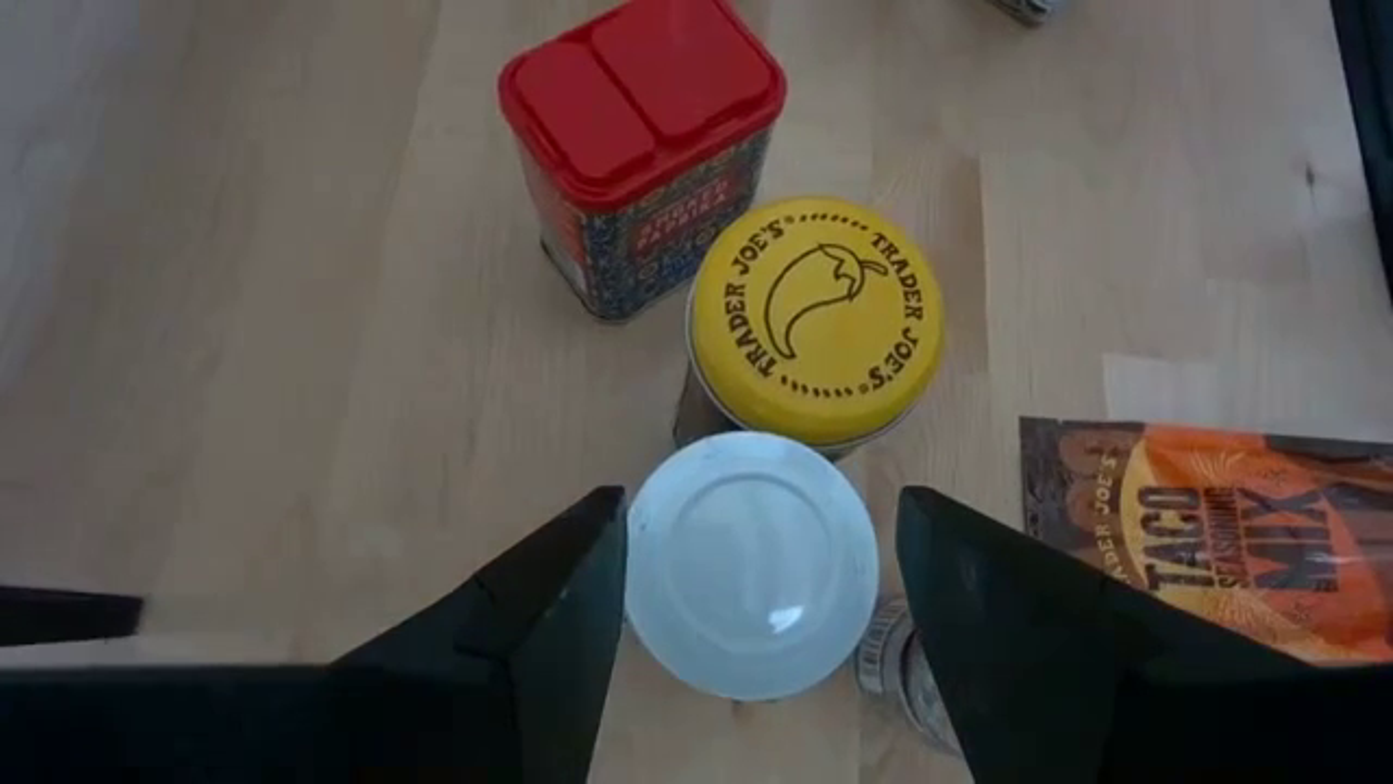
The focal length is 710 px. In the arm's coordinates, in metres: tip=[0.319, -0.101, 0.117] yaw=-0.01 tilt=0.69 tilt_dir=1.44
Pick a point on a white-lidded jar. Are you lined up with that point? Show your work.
White-lidded jar: at (752, 565)
Going straight down, the gripper lands at: (755, 532)
Error right in the picture ≈ -0.001 m
Error up in the picture ≈ -0.005 m
Picture right, in the arm's axes = (cos(yaw), sin(yaw)) = (cos(-0.01), sin(-0.01)) = (1.000, -0.010)
Picture up, in the arm's axes = (-sin(yaw), cos(yaw)) = (0.010, 1.000)
Move = error right × picture right + error up × picture up = -0.001 × (1.000, -0.010) + (-0.005) × (0.010, 1.000) = (-0.001, -0.005) m
Target = tip + move = (0.319, -0.101) + (-0.001, -0.005) = (0.318, -0.106) m
Length of the move = √((-0.001)² + (-0.005)²) = 0.005 m
Lined up (within 0.02 m)? 0.005 < 0.02, so yes
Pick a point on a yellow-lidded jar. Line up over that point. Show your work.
Yellow-lidded jar: at (815, 323)
Going straight down, the gripper lands at: (755, 532)
Error right in the picture ≈ 0.012 m
Error up in the picture ≈ 0.038 m
Picture right, in the arm's axes = (cos(yaw), sin(yaw)) = (cos(-0.01), sin(-0.01)) = (1.000, -0.010)
Picture up, in the arm's axes = (-sin(yaw), cos(yaw)) = (0.010, 1.000)
Move = error right × picture right + error up × picture up = 0.012 × (1.000, -0.010) + 0.038 × (0.010, 1.000) = (0.012, 0.038) m
Target = tip + move = (0.319, -0.101) + (0.012, 0.038) = (0.331, -0.063) m
Length of the move = √(0.012² + 0.038²) = 0.040 m
Lined up before the move (within 0.02 m)? 0.040 ≥ 0.02, so no
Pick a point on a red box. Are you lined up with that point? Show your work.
Red box: at (643, 131)
Going straight down, the gripper lands at: (755, 532)
Error right in the picture ≈ -0.021 m
Error up in the picture ≈ 0.098 m
Picture right, in the arm's axes = (cos(yaw), sin(yaw)) = (cos(-0.01), sin(-0.01)) = (1.000, -0.010)
Picture up, in the arm's axes = (-sin(yaw), cos(yaw)) = (0.010, 1.000)
Move = error right × picture right + error up × picture up = -0.021 × (1.000, -0.010) + 0.098 × (0.010, 1.000) = (-0.020, 0.098) m
Target = tip + move = (0.319, -0.101) + (-0.020, 0.098) = (0.299, -0.003) m
Length of the move = √((-0.020)² + 0.098²) = 0.100 m
Lined up (within 0.02 m)? 0.100 ≥ 0.02, so no
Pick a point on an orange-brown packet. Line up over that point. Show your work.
Orange-brown packet: at (1219, 534)
Going straight down, the gripper lands at: (755, 532)
Error right in the picture ≈ 0.169 m
Error up in the picture ≈ 0.016 m
Picture right, in the arm's axes = (cos(yaw), sin(yaw)) = (cos(-0.01), sin(-0.01)) = (1.000, -0.010)
Picture up, in the arm's axes = (-sin(yaw), cos(yaw)) = (0.010, 1.000)
Move = error right × picture right + error up × picture up = 0.169 × (1.000, -0.010) + 0.016 × (0.010, 1.000) = (0.169, 0.014) m
Target = tip + move = (0.319, -0.101) + (0.169, 0.014) = (0.488, -0.087) m
Length of the move = √(0.169² + 0.014²) = 0.170 m
Lined up before the move (within 0.02 m)? 0.170 ≥ 0.02, so no
